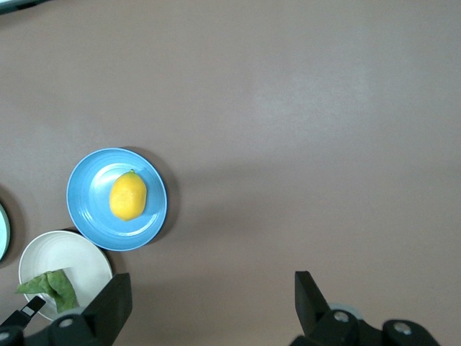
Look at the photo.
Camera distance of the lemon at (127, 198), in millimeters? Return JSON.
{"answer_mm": 479}
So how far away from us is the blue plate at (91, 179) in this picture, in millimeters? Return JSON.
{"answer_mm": 538}
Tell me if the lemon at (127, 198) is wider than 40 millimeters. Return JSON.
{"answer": true}
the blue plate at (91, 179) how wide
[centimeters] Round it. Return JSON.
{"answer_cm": 19}
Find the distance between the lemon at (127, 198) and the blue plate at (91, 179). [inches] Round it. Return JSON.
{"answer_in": 4}
